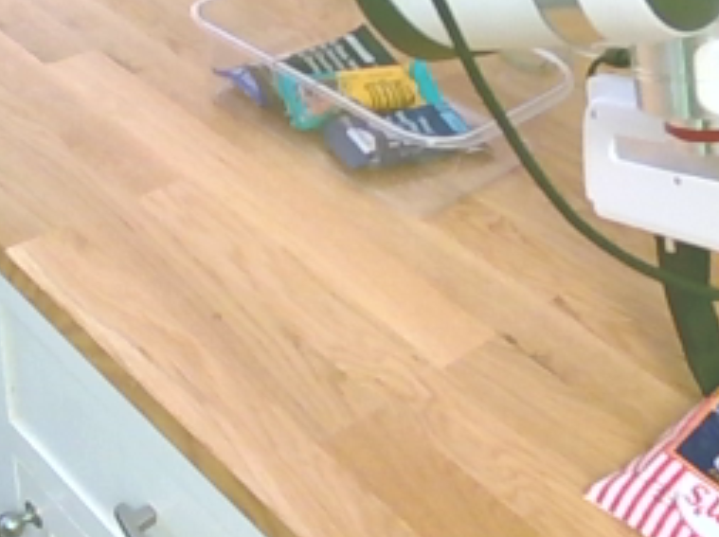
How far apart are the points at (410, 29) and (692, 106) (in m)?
0.14
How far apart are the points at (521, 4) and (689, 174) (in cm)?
16.6
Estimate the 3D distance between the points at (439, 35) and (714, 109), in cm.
12.9
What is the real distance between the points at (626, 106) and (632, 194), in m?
0.05
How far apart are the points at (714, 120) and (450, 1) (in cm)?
14.6
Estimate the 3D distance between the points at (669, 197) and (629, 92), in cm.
6.0
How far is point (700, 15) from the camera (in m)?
0.42
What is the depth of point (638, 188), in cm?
59.5
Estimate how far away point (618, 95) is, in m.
0.59
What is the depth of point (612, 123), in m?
0.59
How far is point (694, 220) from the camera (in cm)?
56.3
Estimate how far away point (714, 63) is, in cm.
48.7
